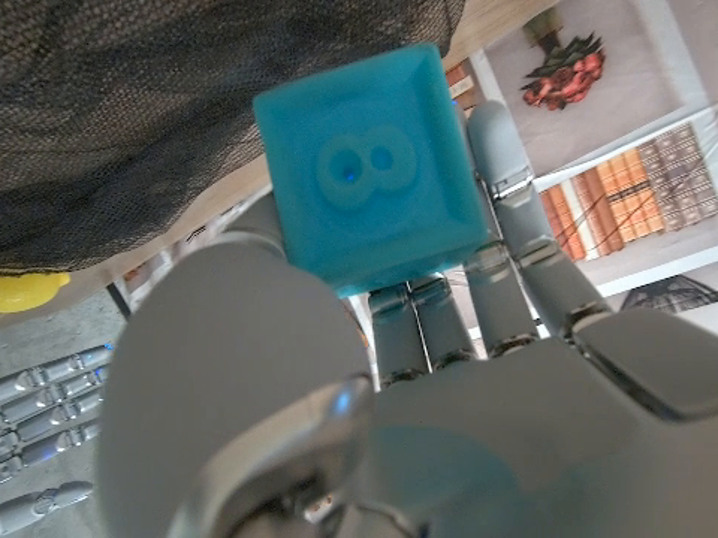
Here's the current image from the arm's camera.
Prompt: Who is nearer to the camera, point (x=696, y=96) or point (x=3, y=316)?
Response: point (x=696, y=96)

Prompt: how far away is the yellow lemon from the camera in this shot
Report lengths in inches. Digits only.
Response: 16.9

